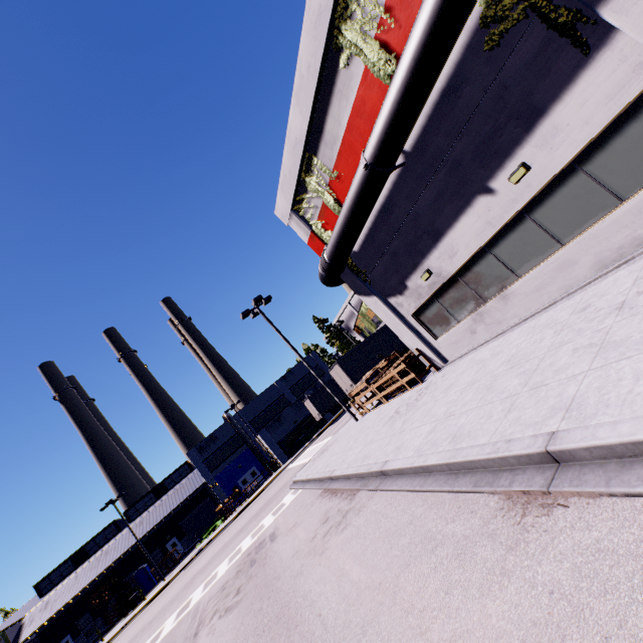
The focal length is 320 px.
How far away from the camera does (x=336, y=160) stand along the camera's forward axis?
12.1 meters

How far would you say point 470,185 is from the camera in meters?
9.10

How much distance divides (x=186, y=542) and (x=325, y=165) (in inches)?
2146

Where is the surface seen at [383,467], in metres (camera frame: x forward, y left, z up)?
(8.08, -1.55, -3.67)

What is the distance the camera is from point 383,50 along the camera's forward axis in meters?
8.71

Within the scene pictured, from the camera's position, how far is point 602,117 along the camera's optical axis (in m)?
6.53

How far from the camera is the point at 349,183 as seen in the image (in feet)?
40.2

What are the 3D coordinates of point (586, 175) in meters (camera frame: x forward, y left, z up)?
(7.27, -5.99, 3.31)

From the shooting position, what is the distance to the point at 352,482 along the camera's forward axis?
33.0 feet

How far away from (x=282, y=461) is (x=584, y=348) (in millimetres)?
39692

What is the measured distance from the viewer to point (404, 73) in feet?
24.8

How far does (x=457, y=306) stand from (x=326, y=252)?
5683 millimetres

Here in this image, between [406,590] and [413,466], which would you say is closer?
[406,590]

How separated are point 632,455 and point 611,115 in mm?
6948

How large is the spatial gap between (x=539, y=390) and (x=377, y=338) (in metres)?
23.1

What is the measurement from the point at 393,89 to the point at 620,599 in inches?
378

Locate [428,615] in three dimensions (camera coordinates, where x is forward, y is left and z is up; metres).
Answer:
(3.55, -1.18, -3.24)

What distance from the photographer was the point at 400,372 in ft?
52.5

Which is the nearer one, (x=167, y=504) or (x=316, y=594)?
(x=316, y=594)

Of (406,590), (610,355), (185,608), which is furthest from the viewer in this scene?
(185,608)

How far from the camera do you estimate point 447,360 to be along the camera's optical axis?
13.7 metres

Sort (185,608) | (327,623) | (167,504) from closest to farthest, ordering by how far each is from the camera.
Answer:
(327,623), (185,608), (167,504)

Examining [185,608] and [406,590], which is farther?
[185,608]
